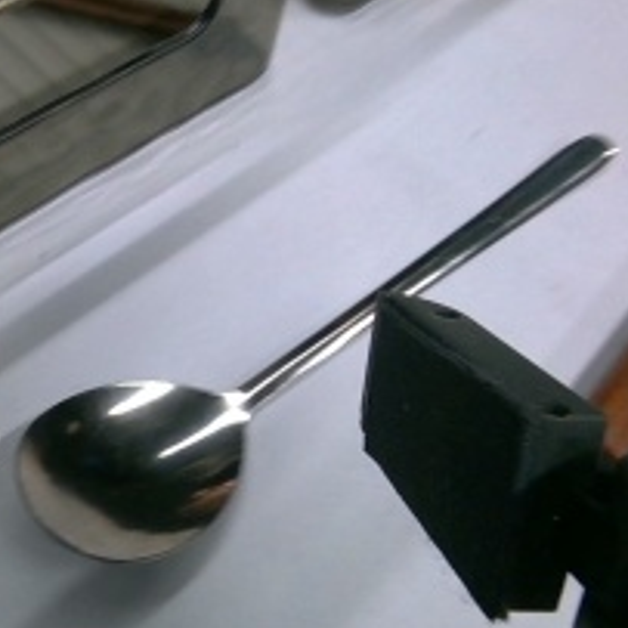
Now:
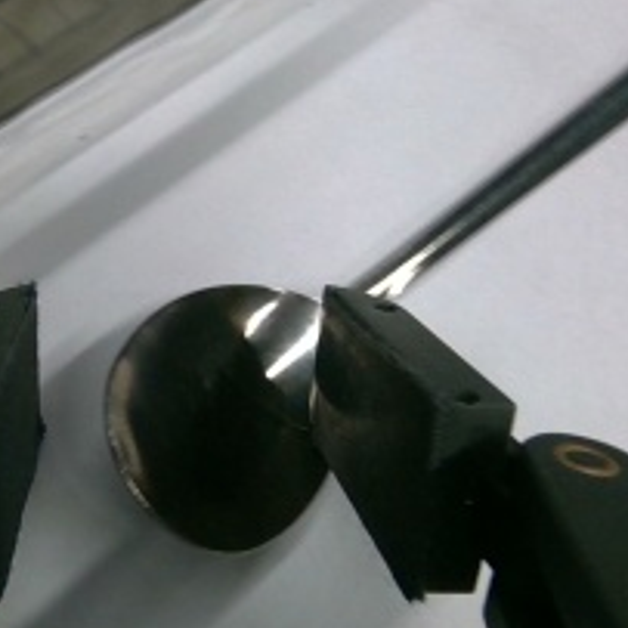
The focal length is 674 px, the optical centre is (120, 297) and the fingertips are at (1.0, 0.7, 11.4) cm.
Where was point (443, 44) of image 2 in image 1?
[343, 181]
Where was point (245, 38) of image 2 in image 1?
[181, 174]
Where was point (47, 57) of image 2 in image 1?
[18, 190]
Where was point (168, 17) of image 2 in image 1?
[118, 157]
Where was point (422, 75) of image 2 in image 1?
[323, 206]
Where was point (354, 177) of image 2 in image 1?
[260, 291]
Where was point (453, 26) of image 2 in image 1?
[352, 165]
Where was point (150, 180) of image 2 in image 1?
[95, 291]
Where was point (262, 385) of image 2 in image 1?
[164, 458]
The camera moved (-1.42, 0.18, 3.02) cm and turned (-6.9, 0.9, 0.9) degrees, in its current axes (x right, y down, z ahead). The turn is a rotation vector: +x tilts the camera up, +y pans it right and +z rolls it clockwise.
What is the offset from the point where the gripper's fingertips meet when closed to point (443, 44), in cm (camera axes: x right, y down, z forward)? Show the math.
In image 1: (343, 181)
Lens distortion: small
With the camera's turn undone = (343, 181) rotated by (6.9, -0.9, -0.9) degrees = (335, 93)
Parallax in x = 335 − 443 = -108 px
Pixels from centre = 335 − 120 = 215 px
Depth = (focal length × move right − pixels from centre × move ahead) / parallax = (674 × (-1.42) − 215 × 3.02) / (-108) = (-957.08 − 649.3) / (-108) = -1606.38 / (-108) = 14.9 cm
Right of the camera = (x − centre x) × depth / focal length = (443 − 120) × 14.9 / 674 = 7.1 cm
Down from the camera = (y − centre y) × depth / focal length = (44 − 297) × 14.9 / 674 = -5.6 cm
From the fingertips = (right, down, depth) − fingertips = (7.1, -5.6, 14.9) − (1.0, 0.7, 11.4) = (6.1, -6.3, 3.5) cm
Would the fingertips close on that exact spot? no
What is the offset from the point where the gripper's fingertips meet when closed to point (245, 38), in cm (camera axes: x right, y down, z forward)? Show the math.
In image 1: (181, 174)
Lens distortion: small
With the camera's turn undone = (181, 174) rotated by (6.9, -0.9, -0.9) degrees = (169, 87)
Parallax in x = 169 − 245 = -76 px
Pixels from centre = 169 − 120 = 49 px
Depth = (focal length × move right − pixels from centre × move ahead) / parallax = (674 × (-1.42) − 49 × 3.02) / (-76) = (-957.08 − 147.98) / (-76) = -1105.06 / (-76) = 14.5 cm
Right of the camera = (x − centre x) × depth / focal length = (245 − 120) × 14.5 / 674 = 2.7 cm
Down from the camera = (y − centre y) × depth / focal length = (38 − 297) × 14.5 / 674 = -5.6 cm
From the fingertips = (right, down, depth) − fingertips = (2.7, -5.6, 14.5) − (1.0, 0.7, 11.4) = (1.7, -6.3, 3.1) cm
Would the fingertips close on that exact spot? no
